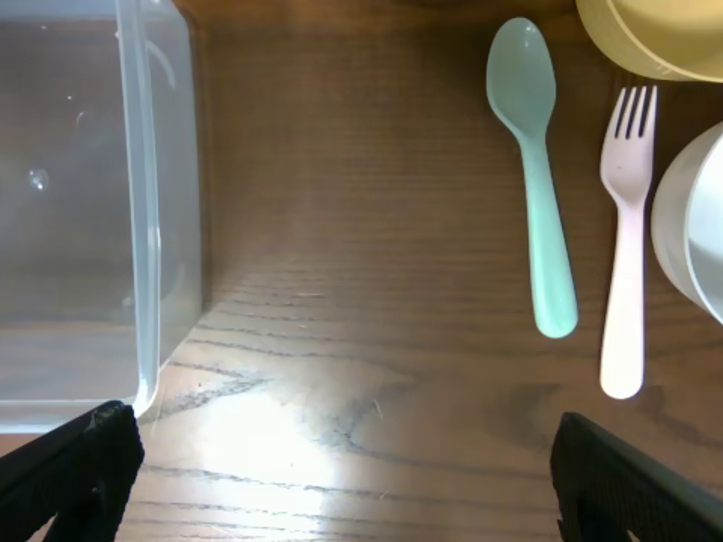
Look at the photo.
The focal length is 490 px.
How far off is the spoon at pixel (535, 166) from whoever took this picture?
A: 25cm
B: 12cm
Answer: A
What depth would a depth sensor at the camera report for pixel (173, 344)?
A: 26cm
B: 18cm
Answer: A
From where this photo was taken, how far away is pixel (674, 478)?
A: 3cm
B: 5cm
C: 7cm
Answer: C
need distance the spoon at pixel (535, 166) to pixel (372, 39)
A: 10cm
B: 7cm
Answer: A
